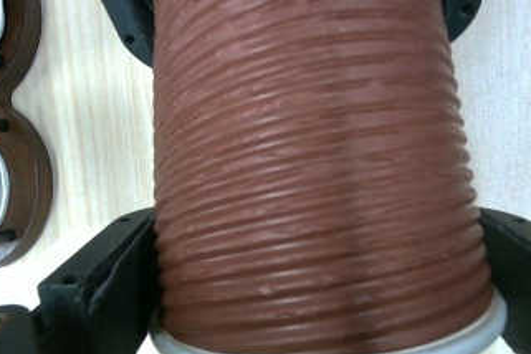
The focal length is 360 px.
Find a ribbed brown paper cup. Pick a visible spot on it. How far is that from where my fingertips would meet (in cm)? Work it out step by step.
Where the fingertips would meet: at (316, 222), depth: about 11.4 cm
Ribbed brown paper cup: at (320, 191), depth: about 6.1 cm
Forward = object depth - fingertip depth = 6.1 - 11.4 = -5.3 cm
Right of the fingertips: about -0.4 cm
Down from the fingertips: about -0.9 cm
Straight-line distance = sqrt(forward^2 + right^2 + down^2) = sqrt((-5.3)^2 + (-0.4)^2 + (-0.9)^2) = 5.4 cm
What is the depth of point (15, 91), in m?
0.22
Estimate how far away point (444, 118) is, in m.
0.07
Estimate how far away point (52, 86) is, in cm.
21.6
